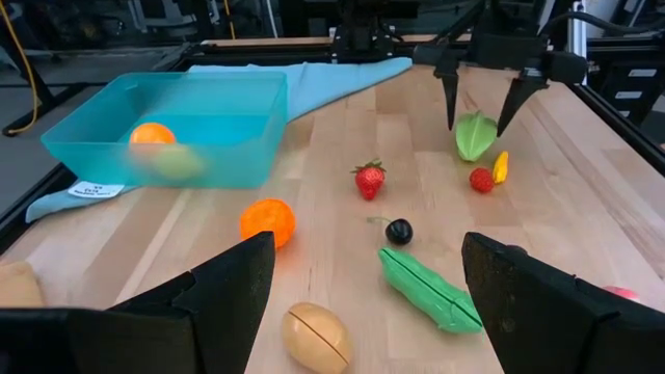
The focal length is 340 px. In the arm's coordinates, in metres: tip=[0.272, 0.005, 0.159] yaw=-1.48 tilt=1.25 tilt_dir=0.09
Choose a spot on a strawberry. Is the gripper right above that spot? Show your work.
Strawberry: at (370, 177)
Where the gripper would land: below the image
Gap right in the image: about 0.024 m
Gap up in the image: about 0.218 m
Image right, in the arm's axes = (cos(yaw), sin(yaw)) = (cos(-1.48), sin(-1.48)) = (0.091, -0.996)
Image up, in the arm's axes = (-sin(yaw), cos(yaw)) = (0.996, 0.091)
Move = gap right * image right + gap up * image up = 0.024 * (0.091, -0.996) + 0.218 * (0.996, 0.091) = (0.219, -0.004) m
New position = tip + move = (0.272, 0.005) + (0.219, -0.004) = (0.491, 0.001) m
Length of the move = sqrt(0.219^2 + (-0.004)^2) = 0.219 m
Lined up (within 0.02 m)? 0.219 >= 0.02, so no
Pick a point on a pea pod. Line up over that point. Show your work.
Pea pod: at (437, 297)
Where the gripper would land: below the image
Gap right in the image: about 0.062 m
Gap up in the image: about 0.072 m
Image right, in the arm's axes = (cos(yaw), sin(yaw)) = (cos(-1.48), sin(-1.48)) = (0.091, -0.996)
Image up, in the arm's axes = (-sin(yaw), cos(yaw)) = (0.996, 0.091)
Move = gap right * image right + gap up * image up = 0.062 * (0.091, -0.996) + 0.072 * (0.996, 0.091) = (0.077, -0.055) m
New position = tip + move = (0.272, 0.005) + (0.077, -0.055) = (0.349, -0.050) m
Length of the move = sqrt(0.077^2 + (-0.055)^2) = 0.095 m
Lined up already (within 0.02 m)? 0.095 >= 0.02, so no
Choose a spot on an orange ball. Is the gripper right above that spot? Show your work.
Orange ball: at (268, 216)
Where the gripper would land: below the image
Gap right in the image: about -0.074 m
Gap up in the image: about 0.149 m
Image right, in the arm's axes = (cos(yaw), sin(yaw)) = (cos(-1.48), sin(-1.48)) = (0.091, -0.996)
Image up, in the arm's axes = (-sin(yaw), cos(yaw)) = (0.996, 0.091)
Move = gap right * image right + gap up * image up = -0.074 * (0.091, -0.996) + 0.149 * (0.996, 0.091) = (0.142, 0.087) m
New position = tip + move = (0.272, 0.005) + (0.142, 0.087) = (0.414, 0.092) m
Length of the move = sqrt(0.142^2 + 0.087^2) = 0.167 m
Lined up (within 0.02 m)? 0.167 >= 0.02, so no
